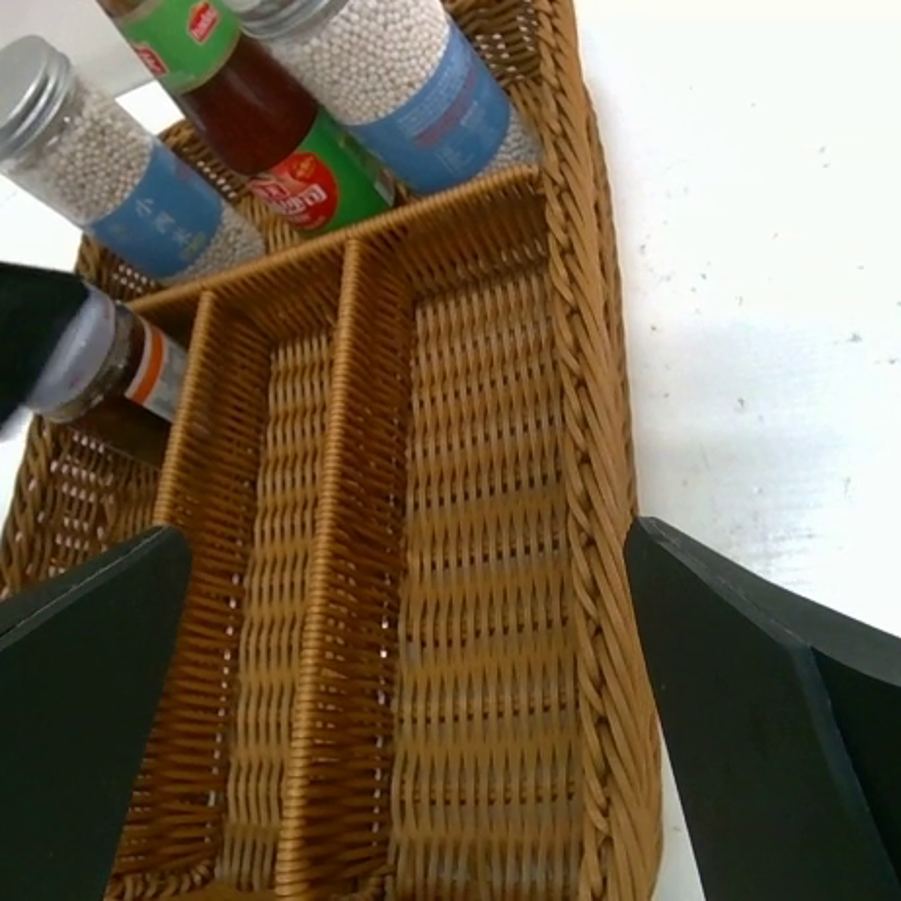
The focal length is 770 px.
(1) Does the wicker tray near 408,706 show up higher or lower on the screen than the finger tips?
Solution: Lower
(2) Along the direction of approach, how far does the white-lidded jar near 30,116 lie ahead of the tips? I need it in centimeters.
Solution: ~23cm
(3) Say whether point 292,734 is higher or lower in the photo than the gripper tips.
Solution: Lower
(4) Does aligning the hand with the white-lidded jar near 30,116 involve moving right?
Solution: Nope
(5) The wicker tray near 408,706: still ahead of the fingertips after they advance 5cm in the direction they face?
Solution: Nope
